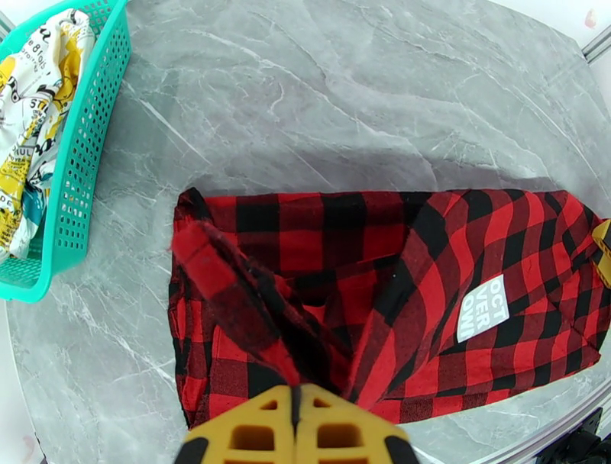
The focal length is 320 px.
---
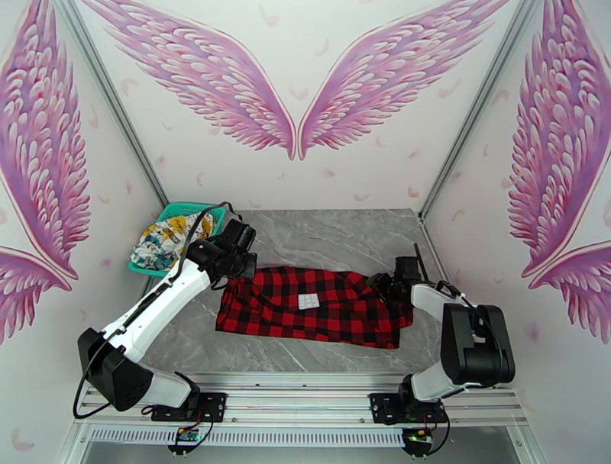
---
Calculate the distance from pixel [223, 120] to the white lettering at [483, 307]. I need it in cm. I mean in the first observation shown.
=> 33.3cm
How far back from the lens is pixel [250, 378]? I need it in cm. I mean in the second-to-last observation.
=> 28.5cm
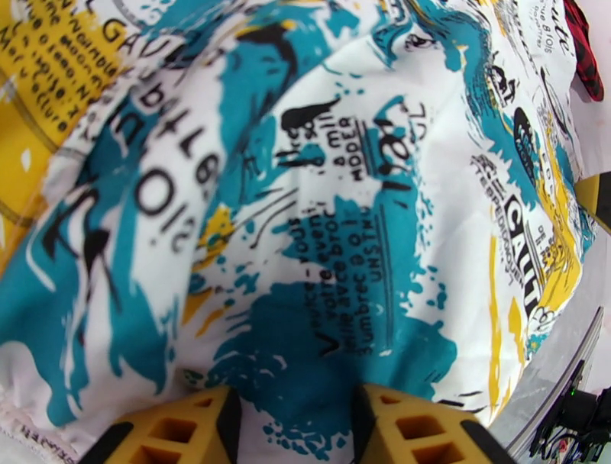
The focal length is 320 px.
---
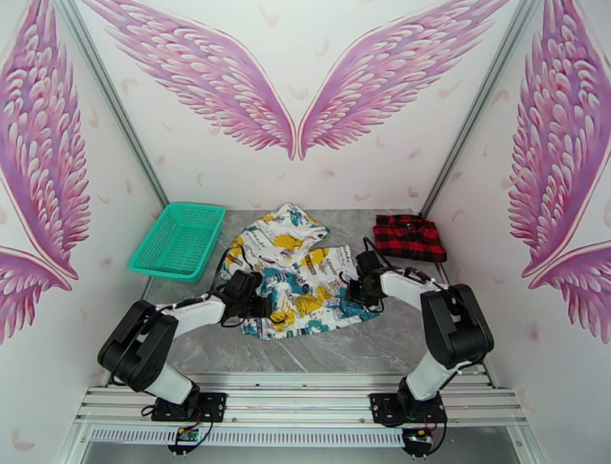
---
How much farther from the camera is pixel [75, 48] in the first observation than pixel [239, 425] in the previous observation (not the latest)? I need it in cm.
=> 12.4cm
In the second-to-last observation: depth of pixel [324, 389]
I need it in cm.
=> 8.4cm
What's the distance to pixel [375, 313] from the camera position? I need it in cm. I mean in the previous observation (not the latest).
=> 8.4cm
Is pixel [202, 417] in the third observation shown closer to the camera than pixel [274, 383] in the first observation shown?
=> yep
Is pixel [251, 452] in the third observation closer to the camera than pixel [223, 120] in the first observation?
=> yep
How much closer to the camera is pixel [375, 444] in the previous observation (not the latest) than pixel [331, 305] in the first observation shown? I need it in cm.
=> 22.6cm
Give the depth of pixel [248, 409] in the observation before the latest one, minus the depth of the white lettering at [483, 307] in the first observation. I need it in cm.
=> -20.1cm
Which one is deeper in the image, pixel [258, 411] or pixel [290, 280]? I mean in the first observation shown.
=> pixel [290, 280]
